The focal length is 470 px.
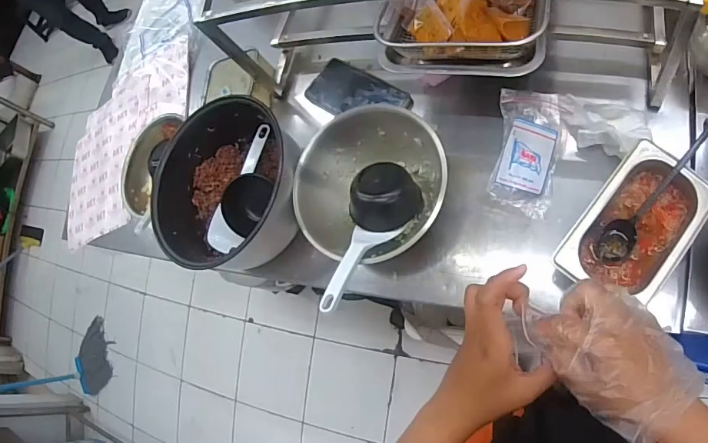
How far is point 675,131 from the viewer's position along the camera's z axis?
0.499 metres

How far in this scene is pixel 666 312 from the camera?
0.478m

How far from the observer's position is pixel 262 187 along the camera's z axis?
26.18 inches

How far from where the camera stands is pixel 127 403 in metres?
1.936

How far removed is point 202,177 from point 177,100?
24.1 cm

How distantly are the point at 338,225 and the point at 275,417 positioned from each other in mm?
1202

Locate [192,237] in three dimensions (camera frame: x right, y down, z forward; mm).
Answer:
(-247, 19, 687)

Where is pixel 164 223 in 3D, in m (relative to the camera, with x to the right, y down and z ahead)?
(-0.279, -0.002, 0.650)

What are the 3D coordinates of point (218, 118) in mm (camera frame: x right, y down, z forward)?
(-235, -172, 769)

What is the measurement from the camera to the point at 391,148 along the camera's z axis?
0.620m

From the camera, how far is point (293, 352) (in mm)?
1586

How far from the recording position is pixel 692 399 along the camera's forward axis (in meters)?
0.272

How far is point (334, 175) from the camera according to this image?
0.634m

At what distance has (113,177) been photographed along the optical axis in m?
0.881

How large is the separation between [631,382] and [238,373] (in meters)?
1.580

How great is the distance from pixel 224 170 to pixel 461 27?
405 millimetres
